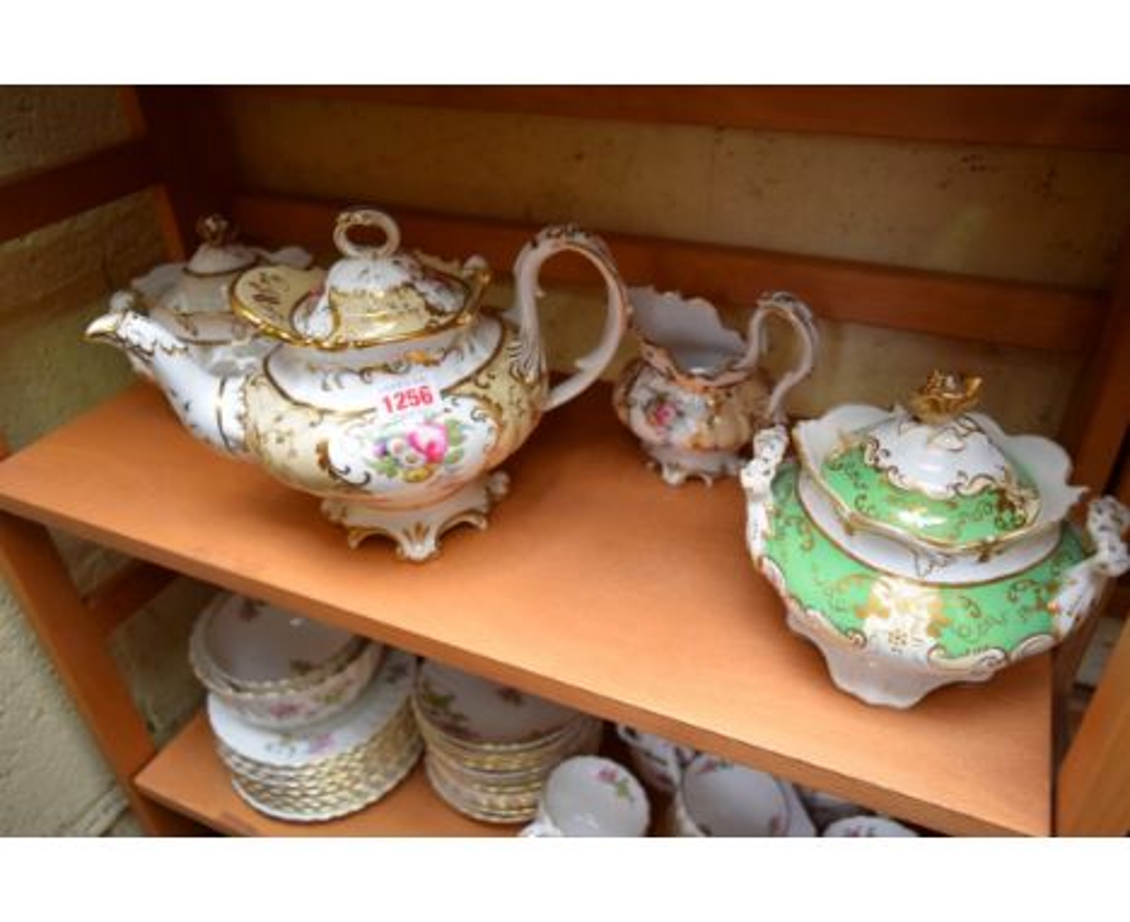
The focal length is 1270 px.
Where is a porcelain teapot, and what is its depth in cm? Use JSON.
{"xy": [382, 377], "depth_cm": 66.4}
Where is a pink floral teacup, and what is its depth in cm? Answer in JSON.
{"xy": [590, 802], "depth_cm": 88.3}
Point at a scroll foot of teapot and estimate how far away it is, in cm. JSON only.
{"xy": [418, 522], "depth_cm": 72.0}
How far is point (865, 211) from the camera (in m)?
0.769
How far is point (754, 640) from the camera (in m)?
0.674
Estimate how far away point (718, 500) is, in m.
0.762
